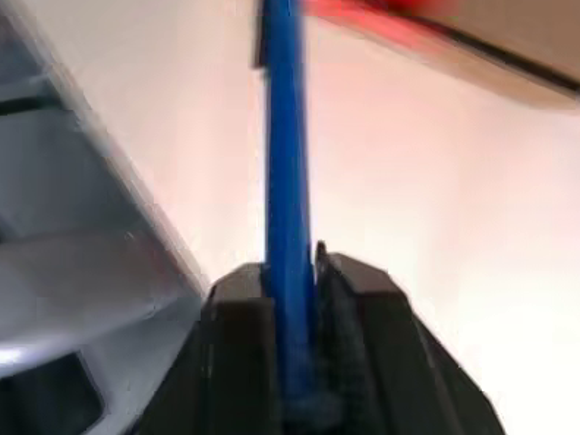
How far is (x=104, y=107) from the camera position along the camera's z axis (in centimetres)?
23.9

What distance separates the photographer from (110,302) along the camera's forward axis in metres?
0.473

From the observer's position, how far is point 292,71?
10.4 cm

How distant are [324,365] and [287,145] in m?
0.038

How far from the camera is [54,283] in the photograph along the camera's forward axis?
1.444 feet

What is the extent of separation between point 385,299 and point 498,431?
0.020m

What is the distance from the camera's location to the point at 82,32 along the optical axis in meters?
0.239

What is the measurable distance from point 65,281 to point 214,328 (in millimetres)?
414

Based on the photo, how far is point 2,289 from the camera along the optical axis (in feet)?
1.346

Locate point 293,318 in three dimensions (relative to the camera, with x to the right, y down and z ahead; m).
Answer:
(0.000, 0.014, 0.079)

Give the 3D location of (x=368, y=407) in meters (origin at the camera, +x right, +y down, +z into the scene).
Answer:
(0.008, 0.021, 0.063)

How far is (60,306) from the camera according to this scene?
43.6cm

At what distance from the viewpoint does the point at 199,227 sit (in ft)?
0.776

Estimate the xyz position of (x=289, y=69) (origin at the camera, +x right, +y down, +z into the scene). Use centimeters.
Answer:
(0.0, -2.6, 10.4)

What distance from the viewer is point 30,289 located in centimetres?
42.4

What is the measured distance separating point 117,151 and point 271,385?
195 millimetres
